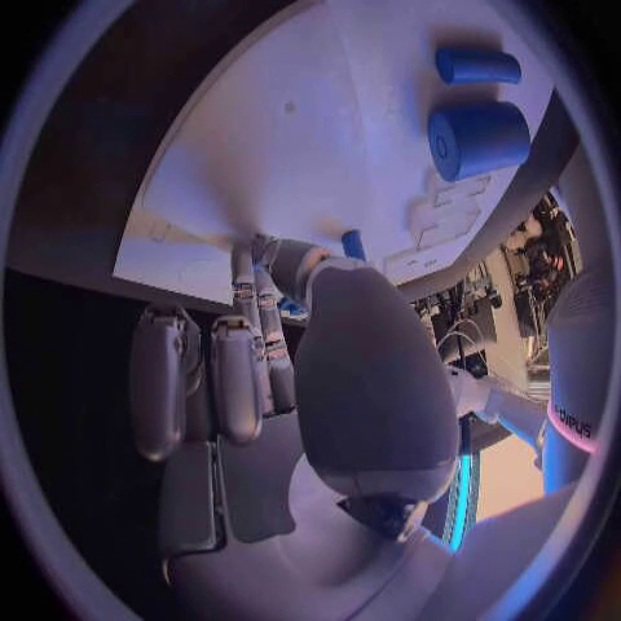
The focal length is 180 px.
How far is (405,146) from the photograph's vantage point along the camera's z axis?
0.078 metres

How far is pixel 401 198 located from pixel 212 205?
0.459ft

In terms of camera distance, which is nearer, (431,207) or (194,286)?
(431,207)

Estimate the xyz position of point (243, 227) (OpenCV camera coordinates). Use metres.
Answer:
(-0.045, -0.049, 0.117)

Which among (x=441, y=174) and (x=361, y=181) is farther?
(x=361, y=181)

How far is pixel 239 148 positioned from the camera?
0.068m

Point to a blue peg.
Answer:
(352, 243)

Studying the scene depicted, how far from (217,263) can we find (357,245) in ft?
0.412

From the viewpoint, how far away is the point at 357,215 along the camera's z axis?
13.2 cm

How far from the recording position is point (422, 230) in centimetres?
13.2

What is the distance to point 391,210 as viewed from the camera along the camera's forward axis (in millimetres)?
130

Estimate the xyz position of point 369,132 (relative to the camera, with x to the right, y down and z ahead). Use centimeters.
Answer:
(3.4, -7.6, 7.1)

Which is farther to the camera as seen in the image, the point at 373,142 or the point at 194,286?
the point at 194,286

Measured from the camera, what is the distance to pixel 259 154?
2.92 inches

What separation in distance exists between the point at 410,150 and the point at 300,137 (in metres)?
0.070

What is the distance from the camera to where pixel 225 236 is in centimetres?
11.9

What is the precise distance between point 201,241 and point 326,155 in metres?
0.104

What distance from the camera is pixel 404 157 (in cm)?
8.5
